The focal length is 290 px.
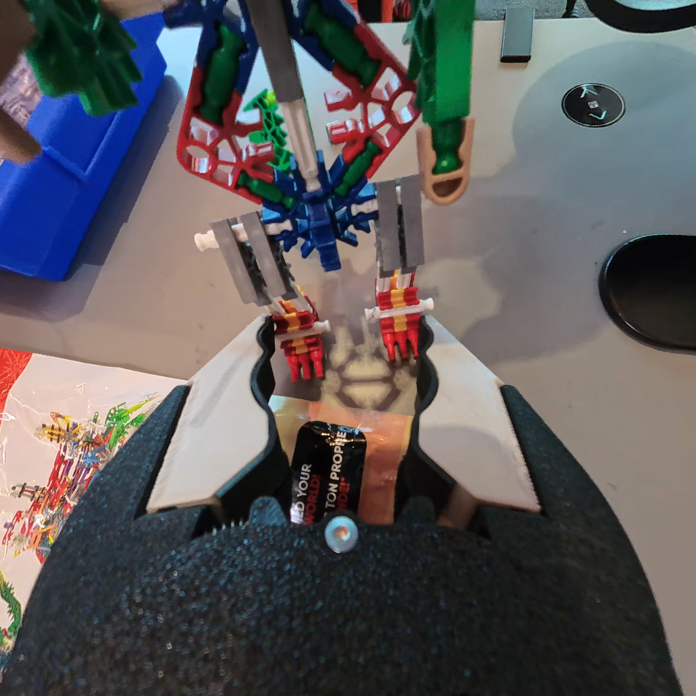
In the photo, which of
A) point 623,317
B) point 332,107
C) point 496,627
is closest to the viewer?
point 496,627

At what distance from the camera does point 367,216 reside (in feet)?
0.309

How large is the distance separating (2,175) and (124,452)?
173 millimetres

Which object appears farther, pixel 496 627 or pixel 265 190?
pixel 265 190

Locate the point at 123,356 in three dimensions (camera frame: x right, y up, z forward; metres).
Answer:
(-0.129, -0.005, 0.168)

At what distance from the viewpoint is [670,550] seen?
0.119m

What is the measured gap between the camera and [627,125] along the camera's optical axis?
0.171 meters

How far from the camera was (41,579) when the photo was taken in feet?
0.165

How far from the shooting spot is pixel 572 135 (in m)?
0.174

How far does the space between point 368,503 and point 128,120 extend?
276mm

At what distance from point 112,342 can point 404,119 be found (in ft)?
0.623

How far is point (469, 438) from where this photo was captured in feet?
0.241

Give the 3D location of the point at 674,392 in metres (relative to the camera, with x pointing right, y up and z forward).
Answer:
(0.150, -0.020, 0.134)

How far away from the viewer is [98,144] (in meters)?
0.171

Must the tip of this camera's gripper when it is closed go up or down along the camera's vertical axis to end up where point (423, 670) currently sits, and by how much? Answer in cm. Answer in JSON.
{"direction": "down", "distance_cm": 5.7}

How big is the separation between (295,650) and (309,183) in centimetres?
9.5

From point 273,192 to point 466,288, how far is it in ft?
0.375

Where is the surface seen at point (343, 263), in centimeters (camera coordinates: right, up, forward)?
(-0.2, 4.9, 16.9)

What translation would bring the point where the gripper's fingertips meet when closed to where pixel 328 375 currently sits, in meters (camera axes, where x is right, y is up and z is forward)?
(-0.010, -0.030, 0.001)

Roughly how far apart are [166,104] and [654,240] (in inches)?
12.75

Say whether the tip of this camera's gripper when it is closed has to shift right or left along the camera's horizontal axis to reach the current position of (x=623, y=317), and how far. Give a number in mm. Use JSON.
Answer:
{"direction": "right", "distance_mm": 132}

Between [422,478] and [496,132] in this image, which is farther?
[496,132]

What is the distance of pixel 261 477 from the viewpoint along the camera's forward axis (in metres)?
0.069

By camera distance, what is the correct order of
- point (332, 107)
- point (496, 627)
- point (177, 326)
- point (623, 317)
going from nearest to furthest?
point (496, 627), point (332, 107), point (623, 317), point (177, 326)

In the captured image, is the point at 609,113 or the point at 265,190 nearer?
the point at 265,190

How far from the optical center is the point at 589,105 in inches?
7.01

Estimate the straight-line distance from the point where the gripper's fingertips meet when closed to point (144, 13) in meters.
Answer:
0.114
